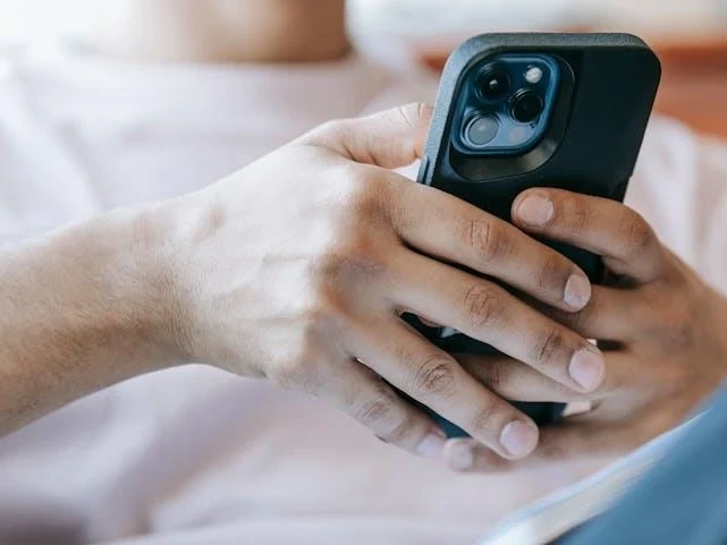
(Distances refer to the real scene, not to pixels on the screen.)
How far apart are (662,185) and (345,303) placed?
487mm

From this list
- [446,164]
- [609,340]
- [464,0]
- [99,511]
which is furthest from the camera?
[464,0]

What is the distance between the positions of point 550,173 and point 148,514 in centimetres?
35

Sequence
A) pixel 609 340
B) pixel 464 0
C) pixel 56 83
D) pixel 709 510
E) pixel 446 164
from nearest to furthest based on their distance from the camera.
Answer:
pixel 709 510
pixel 446 164
pixel 609 340
pixel 56 83
pixel 464 0

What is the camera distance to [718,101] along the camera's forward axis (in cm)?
134

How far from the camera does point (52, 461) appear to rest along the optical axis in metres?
0.73

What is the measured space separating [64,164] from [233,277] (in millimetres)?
281

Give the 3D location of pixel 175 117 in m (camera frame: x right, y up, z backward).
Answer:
(-0.13, 0.10, -0.83)

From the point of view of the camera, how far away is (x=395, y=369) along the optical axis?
542 millimetres

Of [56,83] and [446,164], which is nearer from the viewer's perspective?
[446,164]

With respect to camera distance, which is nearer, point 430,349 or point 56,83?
point 430,349

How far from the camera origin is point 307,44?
0.92 metres

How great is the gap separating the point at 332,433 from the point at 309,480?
3cm

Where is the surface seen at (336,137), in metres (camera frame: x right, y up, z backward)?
(-0.01, 0.06, -0.57)

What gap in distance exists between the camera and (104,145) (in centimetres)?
82

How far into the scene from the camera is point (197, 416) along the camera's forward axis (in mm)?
739

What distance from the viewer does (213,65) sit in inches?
34.4

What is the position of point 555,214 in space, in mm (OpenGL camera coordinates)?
(84, 25, -530)

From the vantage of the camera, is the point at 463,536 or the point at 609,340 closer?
the point at 609,340

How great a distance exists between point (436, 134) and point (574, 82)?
62mm

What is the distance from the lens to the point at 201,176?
32.0 inches

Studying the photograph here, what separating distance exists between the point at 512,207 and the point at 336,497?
0.27m

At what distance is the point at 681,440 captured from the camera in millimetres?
355
